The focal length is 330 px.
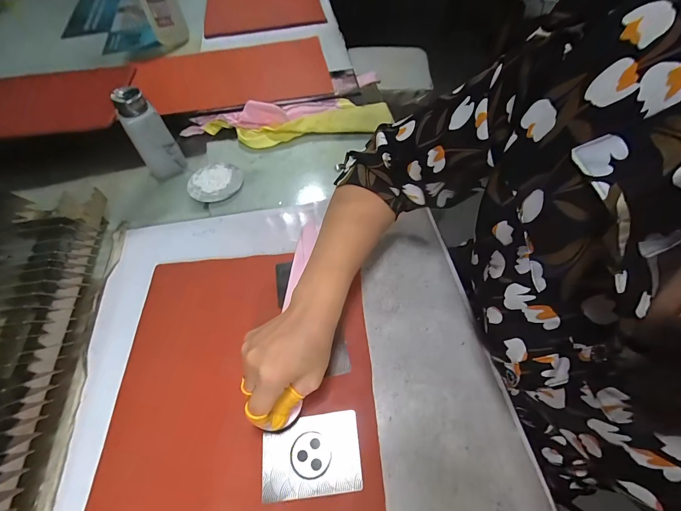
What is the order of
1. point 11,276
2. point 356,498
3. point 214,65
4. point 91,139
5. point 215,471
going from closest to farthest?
point 356,498 < point 215,471 < point 11,276 < point 91,139 < point 214,65

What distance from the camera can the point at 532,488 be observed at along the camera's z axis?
288 mm

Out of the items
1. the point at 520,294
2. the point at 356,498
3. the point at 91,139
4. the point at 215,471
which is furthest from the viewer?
the point at 91,139

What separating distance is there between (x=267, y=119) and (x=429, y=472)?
567 mm

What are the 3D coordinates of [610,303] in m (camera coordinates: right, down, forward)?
(0.166, 0.029, 0.202)

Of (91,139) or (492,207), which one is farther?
(91,139)

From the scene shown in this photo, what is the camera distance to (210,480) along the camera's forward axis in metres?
0.308

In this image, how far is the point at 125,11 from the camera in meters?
0.860

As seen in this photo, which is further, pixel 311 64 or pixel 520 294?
pixel 311 64

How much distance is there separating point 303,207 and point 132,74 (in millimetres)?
568

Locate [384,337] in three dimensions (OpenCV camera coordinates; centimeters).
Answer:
(5.0, 9.3, 37.0)

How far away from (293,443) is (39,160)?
0.647 metres

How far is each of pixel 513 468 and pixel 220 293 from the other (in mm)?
348

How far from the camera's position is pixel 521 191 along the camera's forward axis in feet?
0.758

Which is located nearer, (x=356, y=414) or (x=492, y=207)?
(x=492, y=207)

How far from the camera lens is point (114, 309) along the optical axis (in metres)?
0.397

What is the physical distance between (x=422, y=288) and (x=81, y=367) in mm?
401

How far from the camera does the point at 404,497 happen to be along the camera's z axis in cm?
28.9

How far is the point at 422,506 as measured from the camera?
285mm

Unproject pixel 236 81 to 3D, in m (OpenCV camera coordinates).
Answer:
(-0.238, -0.397, 0.749)

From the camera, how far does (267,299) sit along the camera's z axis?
38.9cm

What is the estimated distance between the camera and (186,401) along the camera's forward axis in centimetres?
34.6

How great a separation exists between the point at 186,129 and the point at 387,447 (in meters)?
0.593
